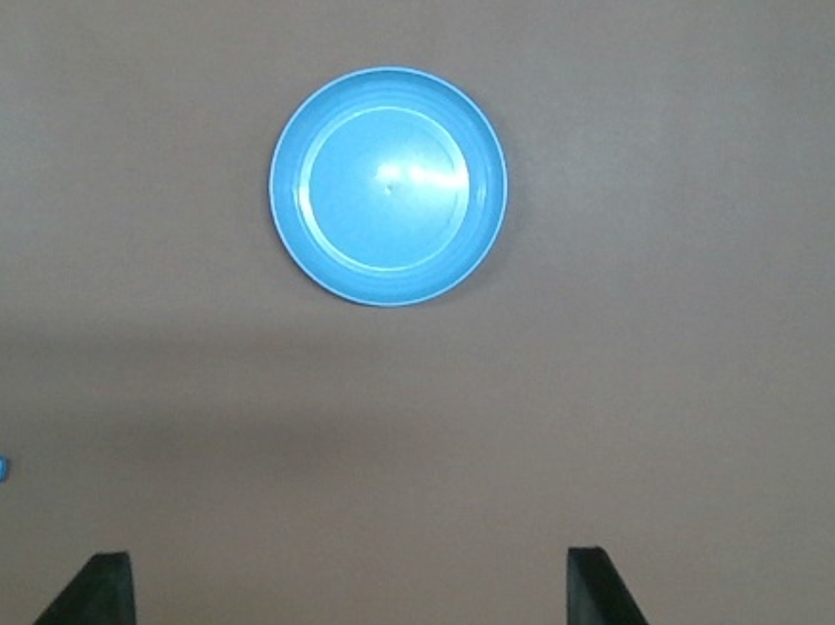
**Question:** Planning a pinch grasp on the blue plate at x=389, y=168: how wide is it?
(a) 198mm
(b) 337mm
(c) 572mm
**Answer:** a

